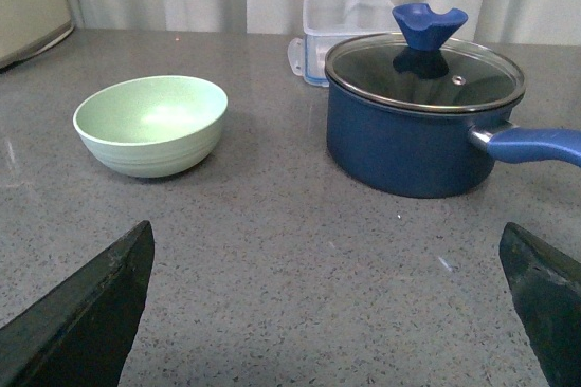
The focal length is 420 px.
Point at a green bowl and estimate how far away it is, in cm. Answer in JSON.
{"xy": [150, 127], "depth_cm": 42.9}
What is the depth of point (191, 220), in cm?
33.2
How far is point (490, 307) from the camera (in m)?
0.263
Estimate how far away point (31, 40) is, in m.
0.637
